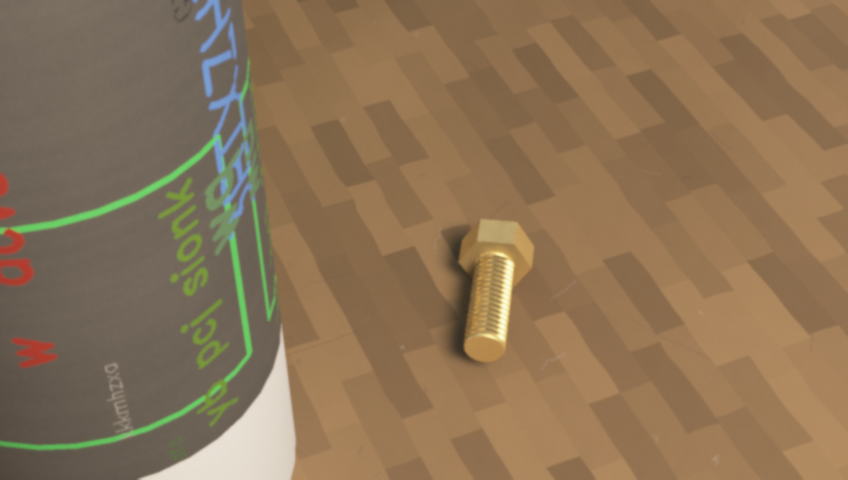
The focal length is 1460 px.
<question>Is the bolt at (493,283) further away from the camera than the spot at pixel (97,155)? Write 1 for yes and 0 for no.</question>
<answer>1</answer>
<question>0.4m — is the spot at pixel (452,409) closer than that to the camera? Write 1 for yes and 0 for no.</question>
<answer>1</answer>
<question>Find the depth of the spot at pixel (13,3). (in meters)</question>
<answer>0.199</answer>
<question>Depth estimate for the spot at pixel (511,76), please. (in meters)</question>
<answer>0.424</answer>
<question>Now find how far the bolt at (493,283) is from the spot at pixel (511,76). (in meters)</question>
<answer>0.096</answer>
<question>The spot at pixel (147,158) — depth? (in meters)</question>
<answer>0.228</answer>
